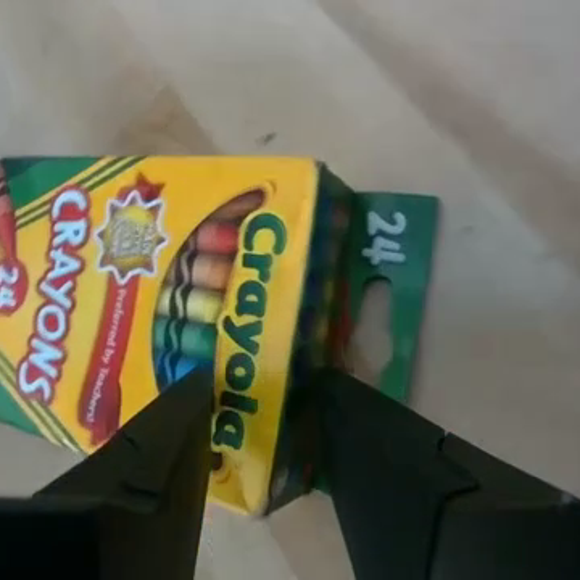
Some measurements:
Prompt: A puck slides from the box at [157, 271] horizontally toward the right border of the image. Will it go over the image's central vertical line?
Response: yes

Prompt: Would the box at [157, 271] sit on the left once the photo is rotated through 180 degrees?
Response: no

